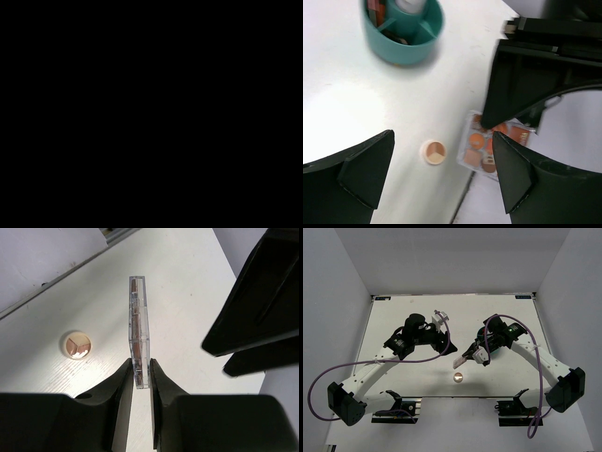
What's the approach distance from the fingertips to the small round pinkish compact at pixel 434,152 in millimeters?
Answer: Roughly 94 millimetres
I need the distance from the fingertips to the palette at pixel 482,152. Answer in millimeters.
Answer: Roughly 73 millimetres
Along the approach direction, how far must the gripper still advance to reach the teal round divided container at pixel 410,51 in millimeters?
Answer: Roughly 218 millimetres
Tell me if the teal round divided container at pixel 410,51 is further right than the fingers.
Answer: No
